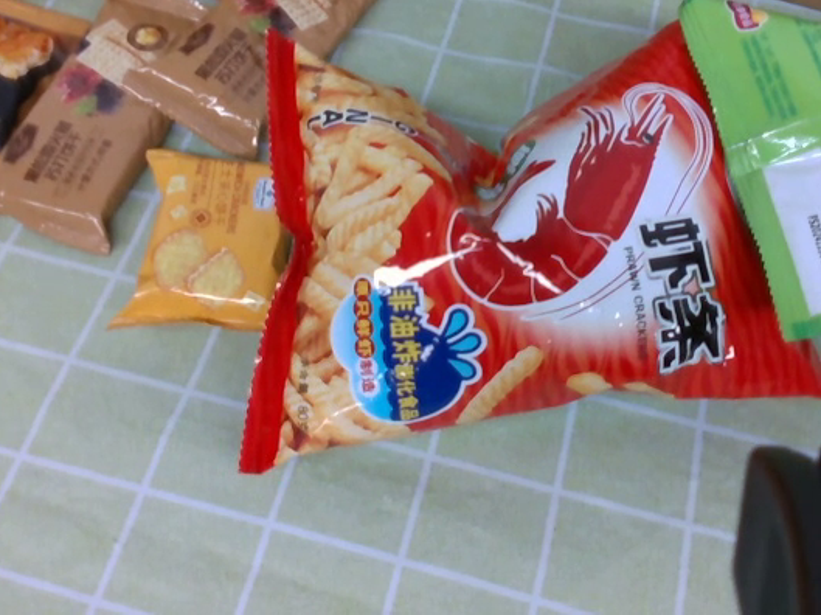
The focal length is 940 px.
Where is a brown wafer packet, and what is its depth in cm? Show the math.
Position in the image: (69, 168)
Edges: (48, 89), (159, 143)
Size in the image = √((159 − 48)² + (143 − 89)²) = 123 px
True size ≈ 5.3 cm
Depth = focal length × true size ÷ size in the image = 940 × 5.3 ÷ 123 = 40.5 cm
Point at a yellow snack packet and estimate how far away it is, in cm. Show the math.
Position in the image: (216, 253)
Edges: (193, 320), (217, 158)
Size in the image = √((217 − 193)² + (320 − 158)²) = 164 px
True size ≈ 6.7 cm
Depth = focal length × true size ÷ size in the image = 940 × 6.7 ÷ 164 = 38.4 cm
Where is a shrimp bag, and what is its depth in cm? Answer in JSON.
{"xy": [464, 284], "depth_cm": 30.5}
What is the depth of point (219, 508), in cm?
33.6
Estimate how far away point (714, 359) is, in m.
0.327
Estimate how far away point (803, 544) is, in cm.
9.2
